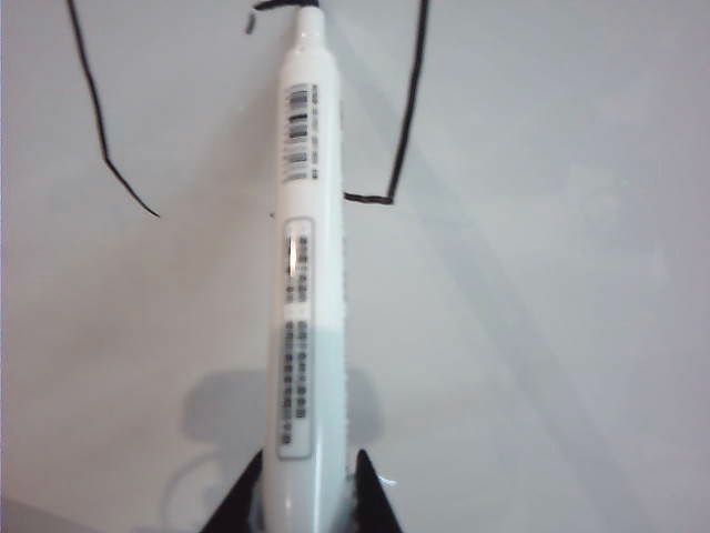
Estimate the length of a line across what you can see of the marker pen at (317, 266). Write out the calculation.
True size ≈ 1.4 cm
Edges: (275, 266), (344, 266)
Apparent size = 344 − 275 = 69 px
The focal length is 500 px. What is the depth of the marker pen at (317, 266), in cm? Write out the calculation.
Distance = focal length × true size ÷ apparent size = 500 × 1.4 ÷ 69 = 10.1 cm
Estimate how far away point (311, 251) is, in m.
0.097
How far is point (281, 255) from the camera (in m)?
0.097
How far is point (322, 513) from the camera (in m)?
0.079
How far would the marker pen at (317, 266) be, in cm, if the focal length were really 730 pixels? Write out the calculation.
Distance = focal length × true size ÷ apparent size = 730 × 1.4 ÷ 69 = 14.8 cm
